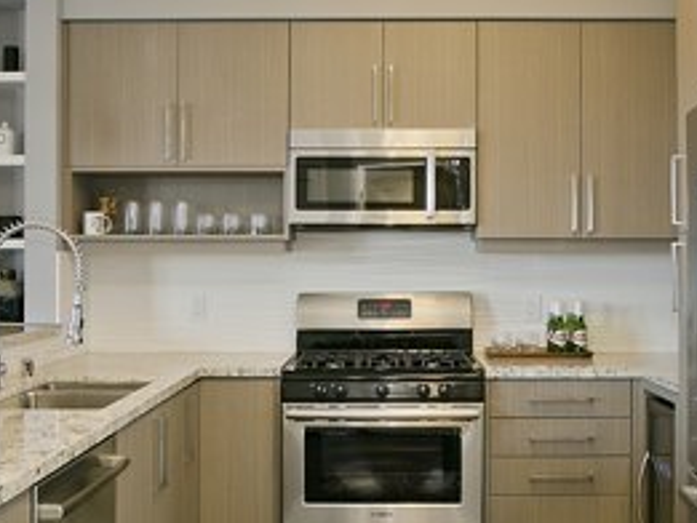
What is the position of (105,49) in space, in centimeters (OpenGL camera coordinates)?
(-103, 89, -432)

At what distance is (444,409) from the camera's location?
3.79 m

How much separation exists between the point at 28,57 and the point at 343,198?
4.74 feet

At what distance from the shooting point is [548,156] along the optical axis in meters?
4.19

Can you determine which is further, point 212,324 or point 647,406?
point 212,324

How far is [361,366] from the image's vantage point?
12.9 ft

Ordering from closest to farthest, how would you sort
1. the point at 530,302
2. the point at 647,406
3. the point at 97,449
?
the point at 97,449 < the point at 647,406 < the point at 530,302

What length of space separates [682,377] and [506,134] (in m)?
1.47

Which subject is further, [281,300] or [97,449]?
[281,300]

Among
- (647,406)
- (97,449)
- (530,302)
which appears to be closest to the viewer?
(97,449)

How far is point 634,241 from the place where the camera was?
4.26m

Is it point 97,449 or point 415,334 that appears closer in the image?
point 97,449

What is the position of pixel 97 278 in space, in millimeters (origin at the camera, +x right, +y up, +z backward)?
(-1147, -87, -4570)

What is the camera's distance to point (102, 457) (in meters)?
2.44

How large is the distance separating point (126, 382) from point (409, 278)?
5.13ft

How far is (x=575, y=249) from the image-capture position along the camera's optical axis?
14.6 ft

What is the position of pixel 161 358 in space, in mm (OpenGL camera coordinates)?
(-791, -420, -4191)

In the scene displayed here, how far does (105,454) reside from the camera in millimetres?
2511

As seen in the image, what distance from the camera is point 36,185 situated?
13.9ft

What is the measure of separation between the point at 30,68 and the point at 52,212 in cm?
61

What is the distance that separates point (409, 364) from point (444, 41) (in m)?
1.39

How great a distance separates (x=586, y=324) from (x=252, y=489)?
5.51ft

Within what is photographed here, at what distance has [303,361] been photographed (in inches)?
158
